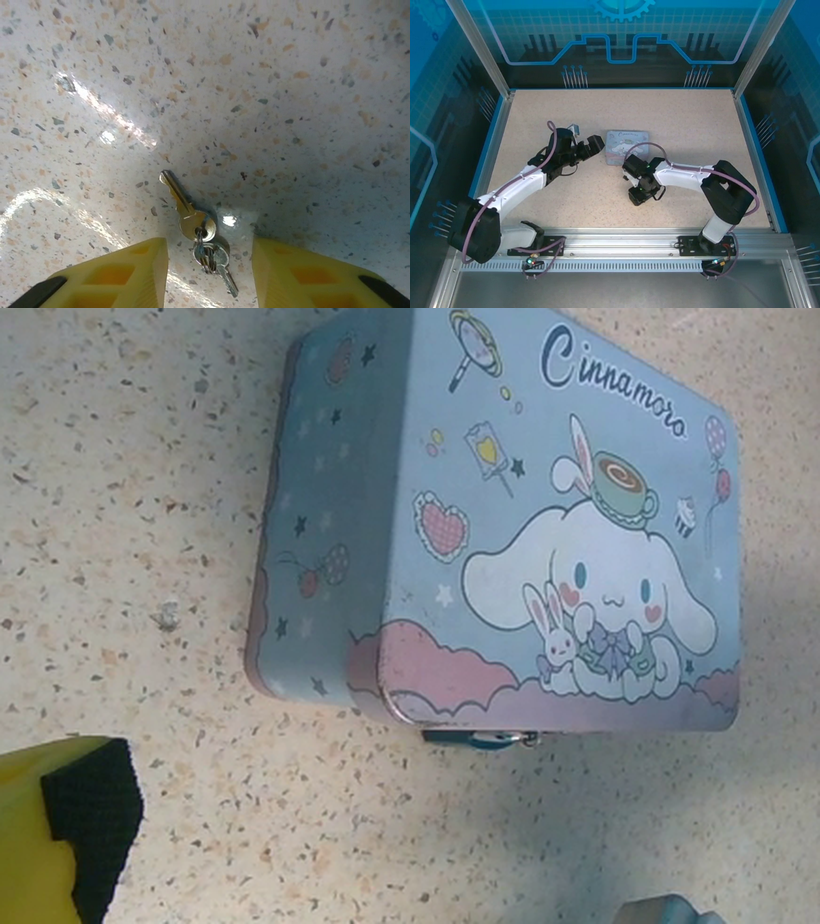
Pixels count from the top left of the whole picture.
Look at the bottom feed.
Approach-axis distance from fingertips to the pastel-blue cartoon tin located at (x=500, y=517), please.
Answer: About 115 millimeters.
